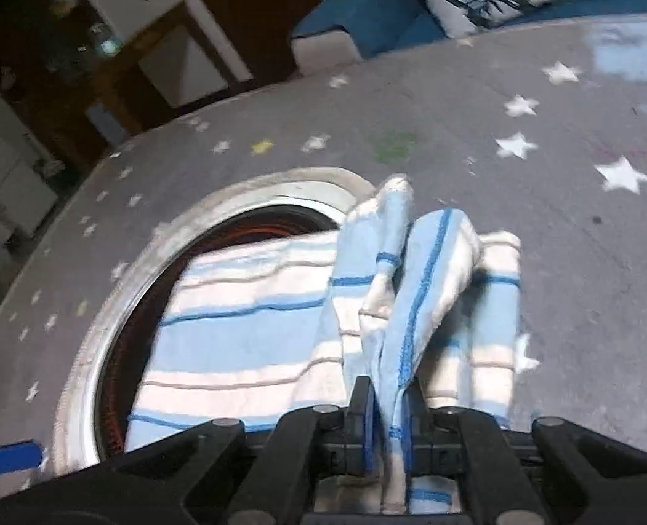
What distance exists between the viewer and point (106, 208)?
0.600m

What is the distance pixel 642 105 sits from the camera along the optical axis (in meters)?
0.226

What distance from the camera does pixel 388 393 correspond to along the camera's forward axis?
133mm

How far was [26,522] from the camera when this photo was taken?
0.048 metres

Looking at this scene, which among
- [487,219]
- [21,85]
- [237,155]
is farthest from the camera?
[21,85]

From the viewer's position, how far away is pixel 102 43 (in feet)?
7.494

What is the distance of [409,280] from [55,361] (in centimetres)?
40.7

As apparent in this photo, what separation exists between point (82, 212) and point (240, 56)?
2052mm

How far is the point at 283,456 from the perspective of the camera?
0.251 ft

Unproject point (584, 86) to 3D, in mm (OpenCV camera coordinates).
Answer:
(177, -125, 264)

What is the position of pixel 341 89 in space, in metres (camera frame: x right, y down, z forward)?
(0.015, -0.175, 0.439)

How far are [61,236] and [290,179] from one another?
49.8 centimetres

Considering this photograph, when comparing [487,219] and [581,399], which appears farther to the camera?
[487,219]

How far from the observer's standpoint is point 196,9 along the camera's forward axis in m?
2.220

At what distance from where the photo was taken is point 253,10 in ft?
7.545

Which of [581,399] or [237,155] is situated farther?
[237,155]

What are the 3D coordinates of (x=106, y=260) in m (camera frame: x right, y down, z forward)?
(-0.247, -0.004, 0.477)

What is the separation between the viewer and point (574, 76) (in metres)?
0.277

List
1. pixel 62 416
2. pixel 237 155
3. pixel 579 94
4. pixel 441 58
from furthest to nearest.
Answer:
pixel 237 155 → pixel 441 58 → pixel 62 416 → pixel 579 94

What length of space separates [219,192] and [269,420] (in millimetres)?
283

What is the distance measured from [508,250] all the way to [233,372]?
5.89 inches

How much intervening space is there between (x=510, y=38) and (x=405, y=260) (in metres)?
0.310

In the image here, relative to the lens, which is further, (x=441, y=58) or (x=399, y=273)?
(x=441, y=58)
